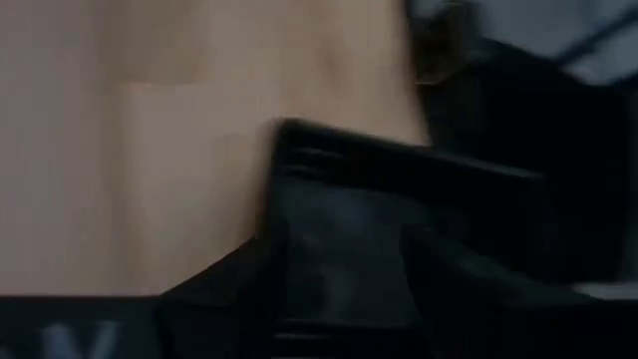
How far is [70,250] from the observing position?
17.2 centimetres

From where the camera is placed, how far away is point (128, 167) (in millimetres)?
188

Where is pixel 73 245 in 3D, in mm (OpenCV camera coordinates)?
(-135, 34, 173)

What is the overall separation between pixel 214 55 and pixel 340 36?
0.099m

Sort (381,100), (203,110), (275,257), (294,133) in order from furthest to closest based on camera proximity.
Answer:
(381,100), (203,110), (294,133), (275,257)

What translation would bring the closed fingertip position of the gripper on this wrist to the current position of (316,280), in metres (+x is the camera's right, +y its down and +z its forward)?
(-0.013, 0.044, 0.099)

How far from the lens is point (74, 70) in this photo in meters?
0.189

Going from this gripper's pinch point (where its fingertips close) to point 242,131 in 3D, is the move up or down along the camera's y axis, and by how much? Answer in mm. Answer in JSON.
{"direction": "up", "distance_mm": 53}

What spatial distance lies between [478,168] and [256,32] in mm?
179

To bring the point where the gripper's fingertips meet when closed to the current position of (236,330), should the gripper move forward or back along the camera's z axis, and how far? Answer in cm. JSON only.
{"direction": "back", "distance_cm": 5.3}

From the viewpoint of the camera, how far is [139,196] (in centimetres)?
18.7

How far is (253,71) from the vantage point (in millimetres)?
226

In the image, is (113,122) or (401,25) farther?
(401,25)

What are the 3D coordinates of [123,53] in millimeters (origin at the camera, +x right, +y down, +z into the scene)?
(-124, -81, 199)

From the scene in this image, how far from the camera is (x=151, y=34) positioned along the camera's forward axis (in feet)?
0.680

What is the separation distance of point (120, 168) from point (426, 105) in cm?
22.7

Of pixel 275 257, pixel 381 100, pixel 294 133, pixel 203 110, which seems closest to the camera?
pixel 275 257

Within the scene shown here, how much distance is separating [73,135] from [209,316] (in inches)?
7.52

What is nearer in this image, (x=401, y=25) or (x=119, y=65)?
(x=119, y=65)

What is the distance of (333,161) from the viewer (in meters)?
0.200

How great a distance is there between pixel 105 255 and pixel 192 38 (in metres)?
0.147

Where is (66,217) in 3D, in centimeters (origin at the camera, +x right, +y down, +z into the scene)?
(-13.9, 1.9, 17.4)

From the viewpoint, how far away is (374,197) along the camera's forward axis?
232 mm

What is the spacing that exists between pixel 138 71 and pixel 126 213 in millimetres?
89

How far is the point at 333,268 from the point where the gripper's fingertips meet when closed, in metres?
0.111

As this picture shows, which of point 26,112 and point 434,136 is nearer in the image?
point 26,112

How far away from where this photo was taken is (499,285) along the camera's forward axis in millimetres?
65
